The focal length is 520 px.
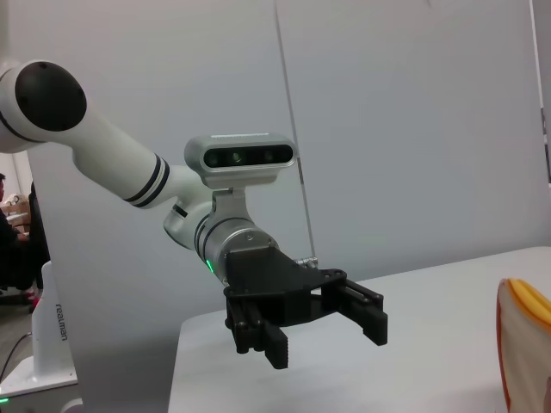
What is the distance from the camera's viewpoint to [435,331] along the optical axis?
0.635 m

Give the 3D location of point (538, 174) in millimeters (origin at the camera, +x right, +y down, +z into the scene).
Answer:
(434, -57, 888)

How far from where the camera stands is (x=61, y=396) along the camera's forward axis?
1745mm

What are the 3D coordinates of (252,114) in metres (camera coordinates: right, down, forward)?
(-0.045, -0.147, 0.825)

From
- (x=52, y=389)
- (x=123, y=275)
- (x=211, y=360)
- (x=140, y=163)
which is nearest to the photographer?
(x=140, y=163)

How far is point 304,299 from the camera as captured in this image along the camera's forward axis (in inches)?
15.53

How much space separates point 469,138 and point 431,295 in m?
0.286

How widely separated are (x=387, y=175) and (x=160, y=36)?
42.0cm

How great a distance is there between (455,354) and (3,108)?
498 mm

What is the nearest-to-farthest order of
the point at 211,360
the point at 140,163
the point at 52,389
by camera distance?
the point at 140,163 < the point at 211,360 < the point at 52,389

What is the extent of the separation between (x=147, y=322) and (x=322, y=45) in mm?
523

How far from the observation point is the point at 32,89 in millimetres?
419

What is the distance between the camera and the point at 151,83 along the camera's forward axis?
800 millimetres

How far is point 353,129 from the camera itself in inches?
33.42

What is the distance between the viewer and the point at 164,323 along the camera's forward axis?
847mm

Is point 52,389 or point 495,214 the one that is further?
point 52,389

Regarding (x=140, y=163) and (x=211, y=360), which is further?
(x=211, y=360)

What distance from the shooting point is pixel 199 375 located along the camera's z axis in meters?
0.623

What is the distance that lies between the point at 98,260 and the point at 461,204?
0.600 m

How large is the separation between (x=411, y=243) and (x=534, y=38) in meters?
0.389

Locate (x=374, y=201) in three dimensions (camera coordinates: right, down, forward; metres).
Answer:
(0.155, -0.010, 0.870)

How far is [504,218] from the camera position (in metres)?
0.893

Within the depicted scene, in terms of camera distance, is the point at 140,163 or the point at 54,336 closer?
the point at 140,163
